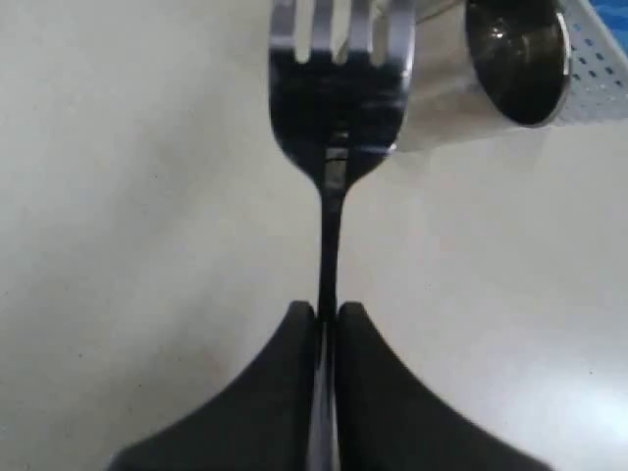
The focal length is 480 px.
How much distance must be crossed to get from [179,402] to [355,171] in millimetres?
133

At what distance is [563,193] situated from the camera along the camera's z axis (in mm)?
341

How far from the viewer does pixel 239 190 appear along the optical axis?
0.673 feet

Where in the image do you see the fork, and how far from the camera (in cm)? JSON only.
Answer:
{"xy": [340, 108], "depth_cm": 9.7}

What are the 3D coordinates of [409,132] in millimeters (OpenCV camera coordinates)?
(43, -37, 215)

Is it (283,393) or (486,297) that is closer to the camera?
(283,393)

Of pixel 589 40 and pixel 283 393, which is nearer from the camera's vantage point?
pixel 283 393

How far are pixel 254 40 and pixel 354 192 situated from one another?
84 millimetres

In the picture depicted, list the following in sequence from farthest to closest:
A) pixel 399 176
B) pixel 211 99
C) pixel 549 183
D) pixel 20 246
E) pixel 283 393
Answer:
pixel 549 183 > pixel 399 176 > pixel 211 99 > pixel 20 246 > pixel 283 393

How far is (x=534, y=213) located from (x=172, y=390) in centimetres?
25.0

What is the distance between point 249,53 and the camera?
0.210 m

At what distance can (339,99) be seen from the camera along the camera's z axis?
0.097m

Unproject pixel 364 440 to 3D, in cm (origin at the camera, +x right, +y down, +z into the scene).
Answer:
(0.6, 2.8, 6.1)

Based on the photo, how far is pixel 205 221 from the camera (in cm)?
19.6

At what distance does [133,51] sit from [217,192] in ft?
0.202

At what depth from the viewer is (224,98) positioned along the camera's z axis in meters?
0.203

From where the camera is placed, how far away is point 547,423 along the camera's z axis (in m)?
0.323

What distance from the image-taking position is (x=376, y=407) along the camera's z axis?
71mm
